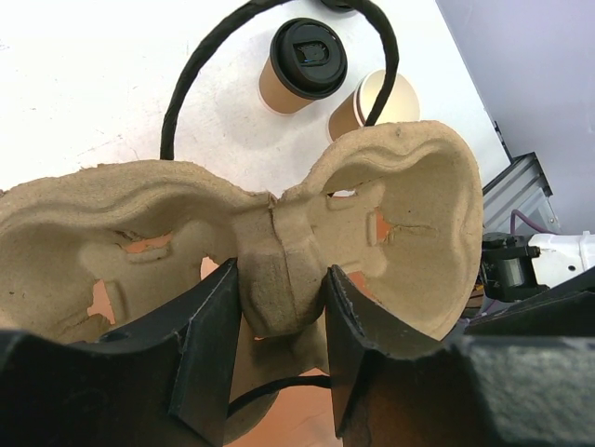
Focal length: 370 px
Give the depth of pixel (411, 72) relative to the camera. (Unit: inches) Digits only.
23
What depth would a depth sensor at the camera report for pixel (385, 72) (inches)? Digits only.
17
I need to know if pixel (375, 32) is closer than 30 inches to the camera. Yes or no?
Yes.
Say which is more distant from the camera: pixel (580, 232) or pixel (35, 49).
pixel (580, 232)
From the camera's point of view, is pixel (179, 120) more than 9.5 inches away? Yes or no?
Yes.
